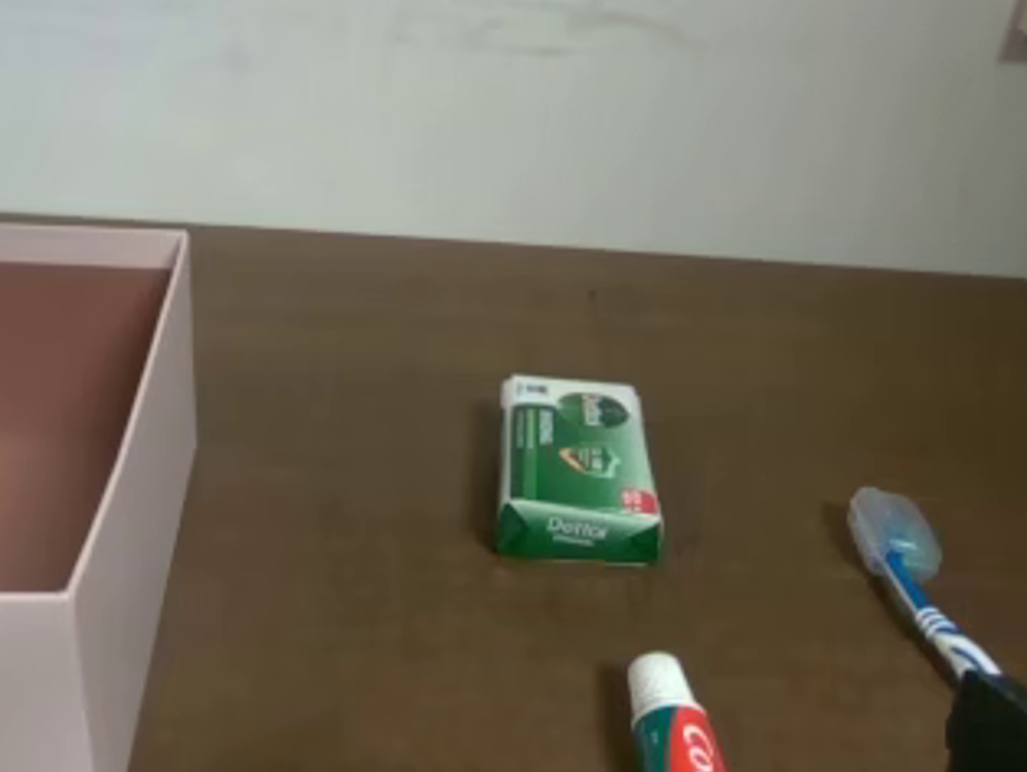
**Question:** The green carton — how wide is it in reality?
**Answer:** 5.3 centimetres

